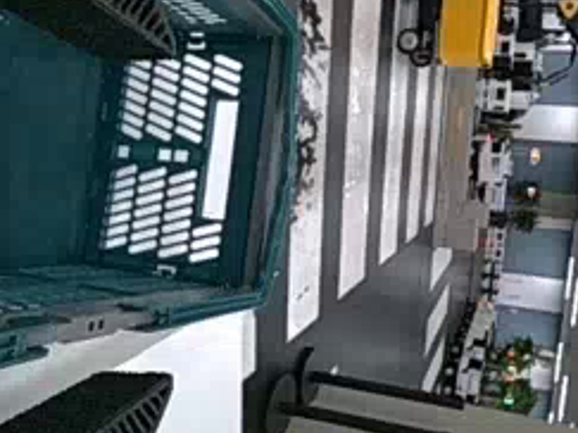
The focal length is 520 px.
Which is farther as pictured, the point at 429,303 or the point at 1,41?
the point at 429,303

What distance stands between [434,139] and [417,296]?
6.007 ft

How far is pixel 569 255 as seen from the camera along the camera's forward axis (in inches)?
497.51

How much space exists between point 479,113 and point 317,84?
23.604 ft

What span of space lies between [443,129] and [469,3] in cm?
263.9

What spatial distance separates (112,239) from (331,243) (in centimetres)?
272.6

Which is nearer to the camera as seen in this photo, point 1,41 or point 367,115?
point 1,41

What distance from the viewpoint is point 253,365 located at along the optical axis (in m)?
2.358

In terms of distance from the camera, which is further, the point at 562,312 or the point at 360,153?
the point at 562,312

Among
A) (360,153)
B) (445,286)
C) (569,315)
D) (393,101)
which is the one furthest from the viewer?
(569,315)

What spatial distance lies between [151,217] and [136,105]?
3.50 inches

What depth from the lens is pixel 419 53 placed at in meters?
4.133

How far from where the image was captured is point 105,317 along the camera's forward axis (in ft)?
0.811

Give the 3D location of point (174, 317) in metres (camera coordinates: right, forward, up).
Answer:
(-0.058, 0.282, -0.053)

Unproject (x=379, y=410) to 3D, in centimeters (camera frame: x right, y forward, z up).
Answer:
(53.7, 299.7, -114.7)

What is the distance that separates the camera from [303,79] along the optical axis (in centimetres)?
250.5

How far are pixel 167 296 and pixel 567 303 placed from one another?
14.109m

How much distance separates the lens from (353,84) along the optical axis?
3125 mm

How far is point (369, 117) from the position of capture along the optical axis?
3523 millimetres

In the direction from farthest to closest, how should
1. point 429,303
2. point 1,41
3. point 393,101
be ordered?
point 429,303 > point 393,101 > point 1,41

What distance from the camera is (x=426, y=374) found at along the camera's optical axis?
7.251 m

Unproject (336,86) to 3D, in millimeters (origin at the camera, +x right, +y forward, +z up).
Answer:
(274, 2893, 730)

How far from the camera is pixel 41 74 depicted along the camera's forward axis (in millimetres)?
377
